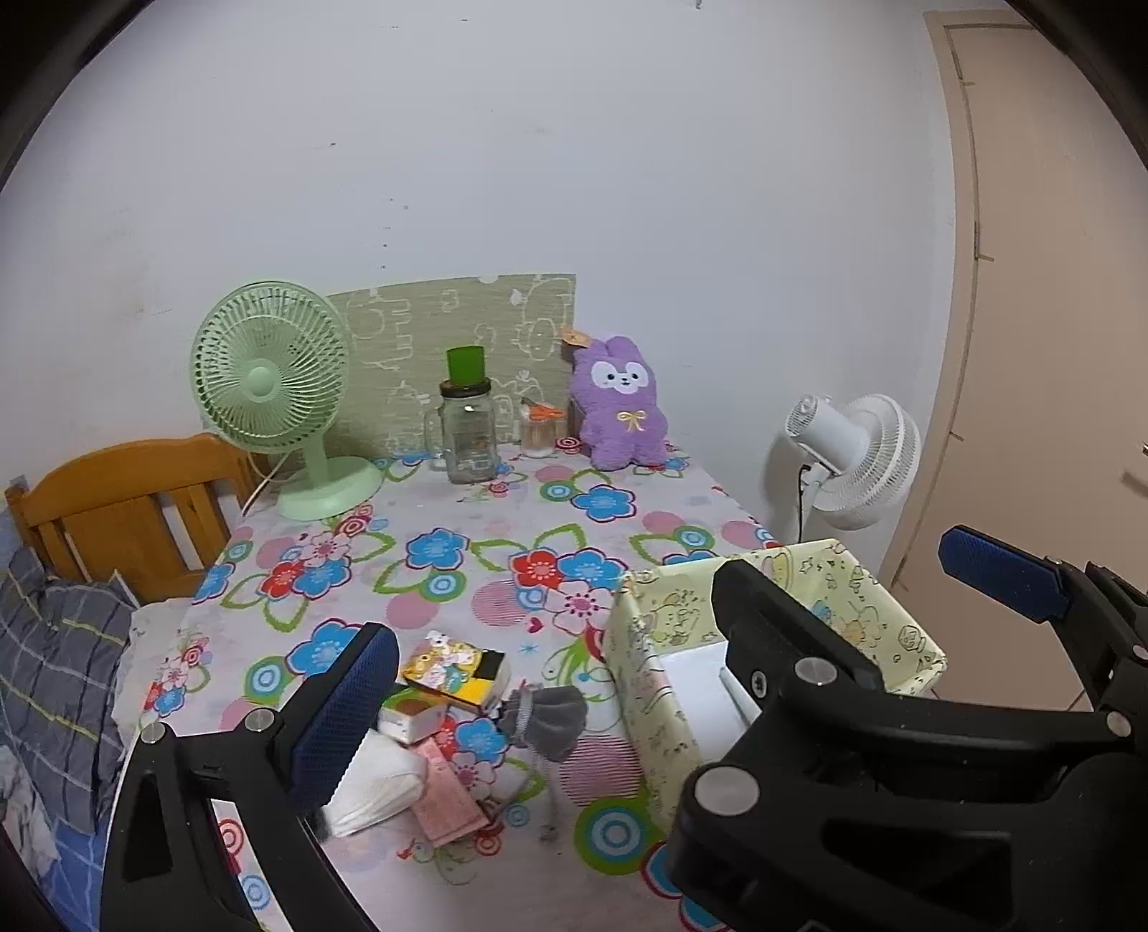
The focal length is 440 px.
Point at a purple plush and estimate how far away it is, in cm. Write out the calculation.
Pixel: (611, 386)
Edge pixels: (583, 412), (655, 396)
Size in pixels = sqrt((655 - 583)^2 + (412 - 396)^2) = 74 px
Actual size ≈ 11.6 cm
Depth = focal length * actual size / size in pixels = 440 * 11.6 / 74 = 69.0 cm
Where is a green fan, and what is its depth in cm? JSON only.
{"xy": [269, 350], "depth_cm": 37.8}
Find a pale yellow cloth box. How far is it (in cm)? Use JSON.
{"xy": [664, 609], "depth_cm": 31.0}
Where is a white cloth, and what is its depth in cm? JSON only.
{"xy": [384, 778], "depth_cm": 21.1}
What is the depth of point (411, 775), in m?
0.215
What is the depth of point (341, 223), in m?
0.503
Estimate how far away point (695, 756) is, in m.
0.177
